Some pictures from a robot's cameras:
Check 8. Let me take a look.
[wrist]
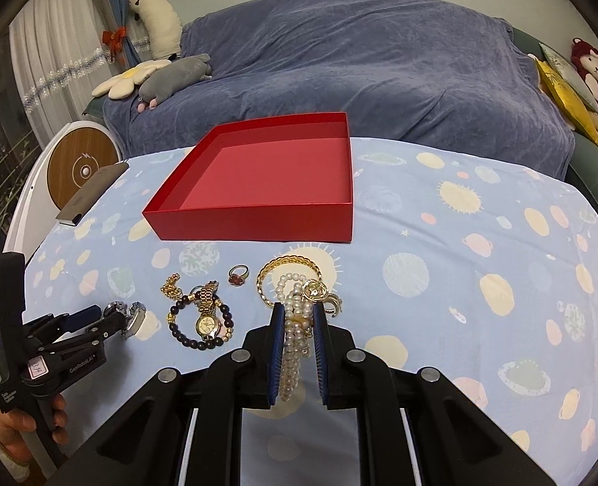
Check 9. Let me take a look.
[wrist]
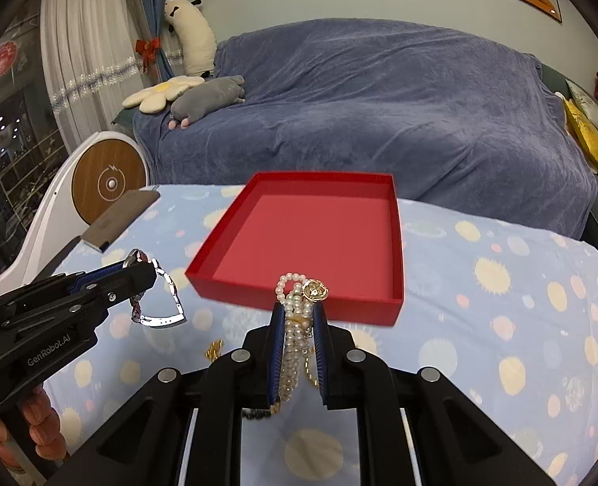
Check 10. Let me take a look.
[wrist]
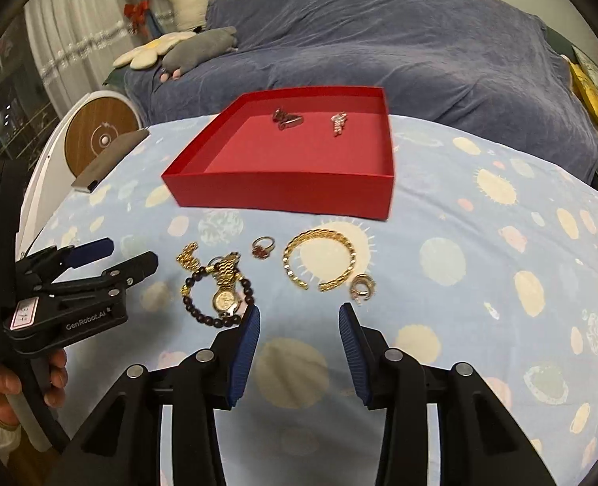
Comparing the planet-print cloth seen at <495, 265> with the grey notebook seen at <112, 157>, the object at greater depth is the grey notebook.
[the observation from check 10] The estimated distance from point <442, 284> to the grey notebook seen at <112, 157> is 63.1cm.
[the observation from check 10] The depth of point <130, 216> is 28.2cm.
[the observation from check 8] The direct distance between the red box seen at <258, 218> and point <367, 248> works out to 11.0cm.
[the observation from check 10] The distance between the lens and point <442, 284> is 17.0cm.
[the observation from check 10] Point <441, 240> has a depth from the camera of 19.4cm.
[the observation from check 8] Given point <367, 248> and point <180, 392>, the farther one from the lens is point <367, 248>.
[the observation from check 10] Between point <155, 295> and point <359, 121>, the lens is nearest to point <155, 295>.
